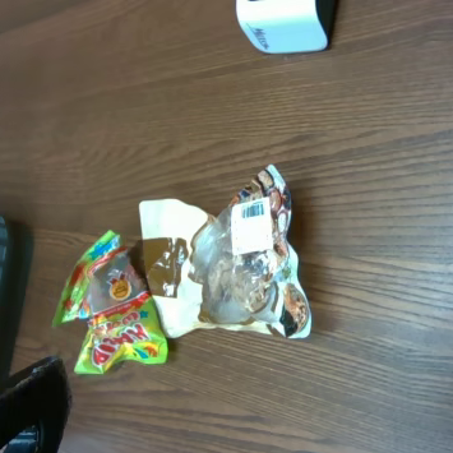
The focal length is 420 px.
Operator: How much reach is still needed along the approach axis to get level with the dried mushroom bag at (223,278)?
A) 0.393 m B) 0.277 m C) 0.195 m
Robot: B) 0.277 m
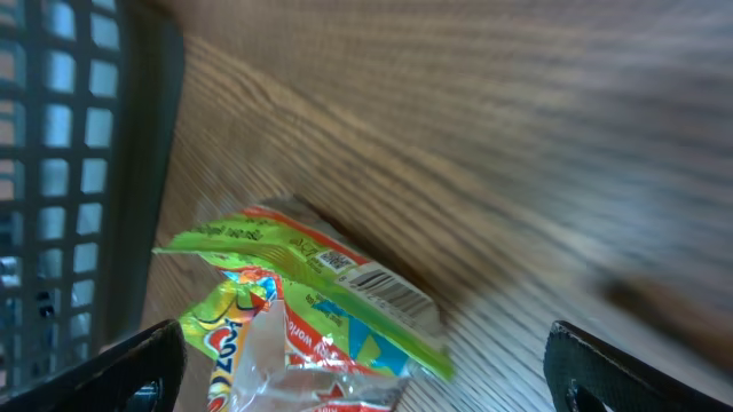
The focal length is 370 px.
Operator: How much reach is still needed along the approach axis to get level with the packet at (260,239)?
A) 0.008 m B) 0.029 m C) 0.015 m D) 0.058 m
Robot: D) 0.058 m
